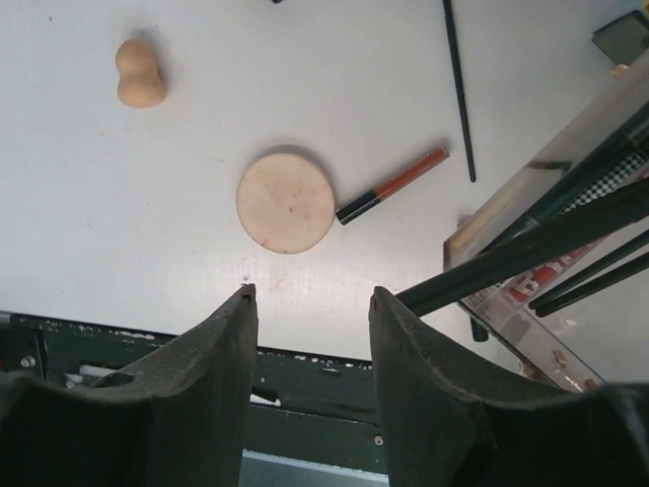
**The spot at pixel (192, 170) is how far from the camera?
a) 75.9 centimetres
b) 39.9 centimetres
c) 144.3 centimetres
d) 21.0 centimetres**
b

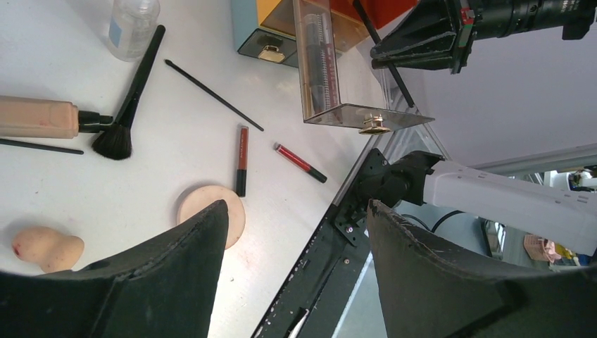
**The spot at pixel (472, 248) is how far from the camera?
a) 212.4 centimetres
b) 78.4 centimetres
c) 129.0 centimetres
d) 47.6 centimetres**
b

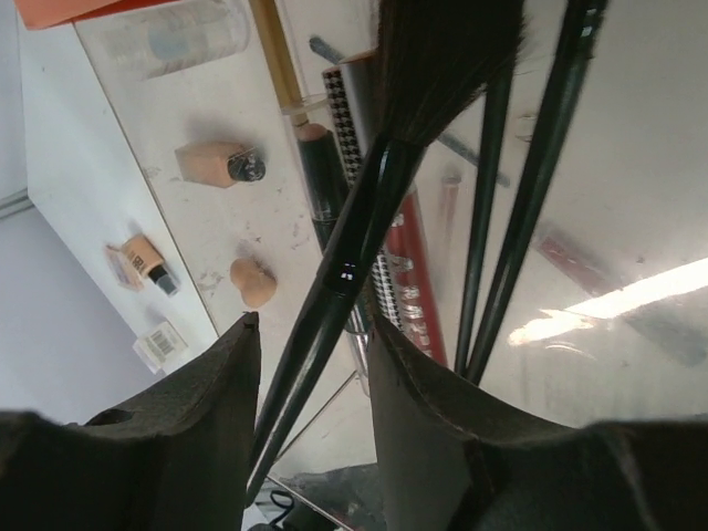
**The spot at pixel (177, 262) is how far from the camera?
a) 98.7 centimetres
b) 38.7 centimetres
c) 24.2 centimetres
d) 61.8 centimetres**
d

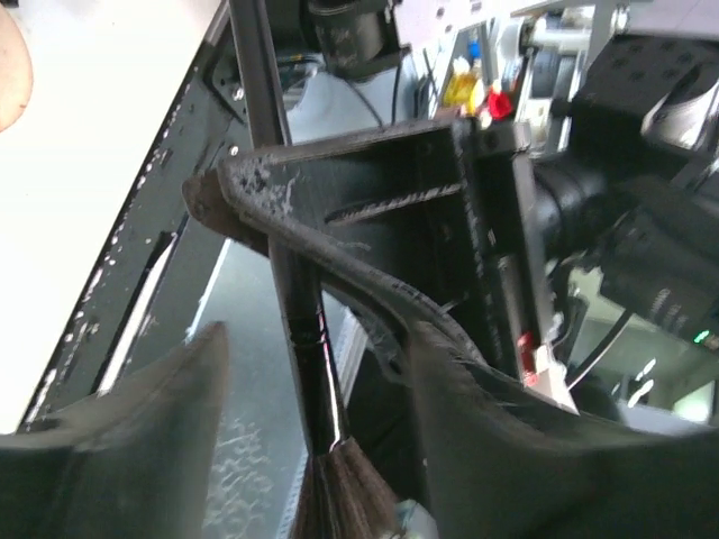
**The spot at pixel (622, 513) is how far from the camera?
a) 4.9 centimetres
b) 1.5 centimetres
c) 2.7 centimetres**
a

